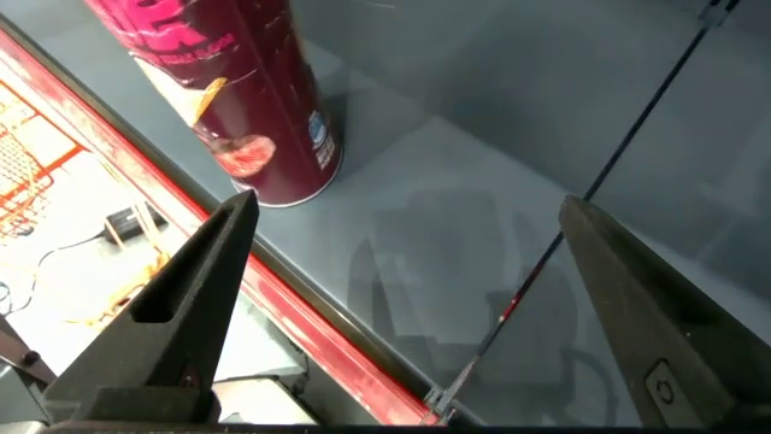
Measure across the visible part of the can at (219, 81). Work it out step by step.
Physical size ≈ 5.5 cm
Endpoints: (180, 114), (292, 23)
Size in the image = √((292 − 180)² + (114 − 23)²) = 144 px
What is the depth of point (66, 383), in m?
0.063
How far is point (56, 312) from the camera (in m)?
1.052
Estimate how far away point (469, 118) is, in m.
0.257
